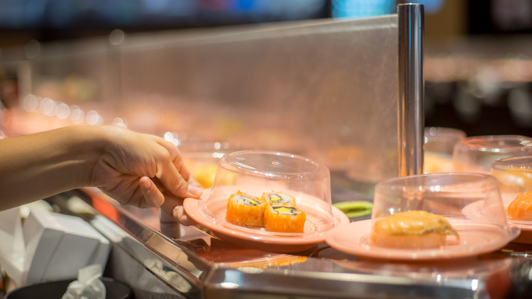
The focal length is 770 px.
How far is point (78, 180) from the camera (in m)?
0.690
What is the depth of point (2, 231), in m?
0.893
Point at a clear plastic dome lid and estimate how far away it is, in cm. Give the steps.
Location: (273, 180)
Opposite edges: (214, 181), (330, 195)
Span in pixels = √((330 - 214)² + (195 - 181)²) = 117 px
Real span ≈ 10.8 cm
Depth = focal length · real span / span in pixels = 770 · 10.8 / 117 = 71.1 cm
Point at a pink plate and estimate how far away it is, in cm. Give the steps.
Location: (452, 250)
Opposite edges: (328, 243), (518, 235)
Span in pixels = √((518 - 328)² + (243 - 235)²) = 190 px
Real span ≈ 14.8 cm
Depth = focal length · real span / span in pixels = 770 · 14.8 / 190 = 60.0 cm
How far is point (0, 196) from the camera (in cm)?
64.9
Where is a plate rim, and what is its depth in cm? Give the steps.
Location: (410, 252)
Opposite edges: (325, 241), (515, 238)
Span in pixels = √((515 - 325)² + (241 - 238)²) = 190 px
Real span ≈ 14.2 cm
Depth = focal length · real span / span in pixels = 770 · 14.2 / 190 = 57.5 cm
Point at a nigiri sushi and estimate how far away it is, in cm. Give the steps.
Location: (411, 231)
Opposite edges: (371, 232), (454, 229)
Span in pixels = √((454 - 371)² + (232 - 229)²) = 83 px
Real span ≈ 6.4 cm
Depth = focal length · real span / span in pixels = 770 · 6.4 / 83 = 59.4 cm
